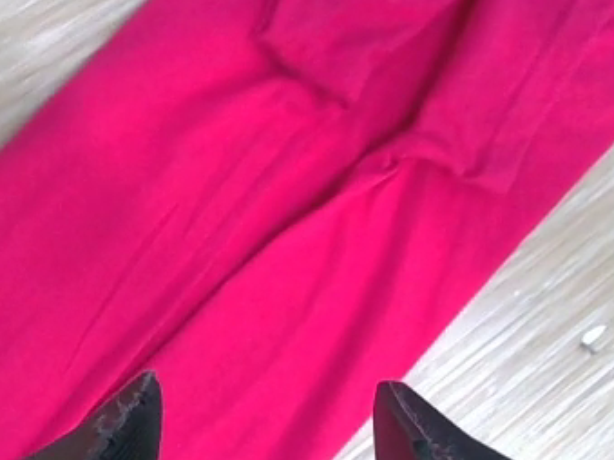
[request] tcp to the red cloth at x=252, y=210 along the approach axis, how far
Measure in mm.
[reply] Around 164 mm
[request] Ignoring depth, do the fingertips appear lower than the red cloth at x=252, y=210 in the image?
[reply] Yes
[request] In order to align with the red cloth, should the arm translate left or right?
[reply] Left
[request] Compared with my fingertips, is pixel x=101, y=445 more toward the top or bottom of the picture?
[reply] Bottom
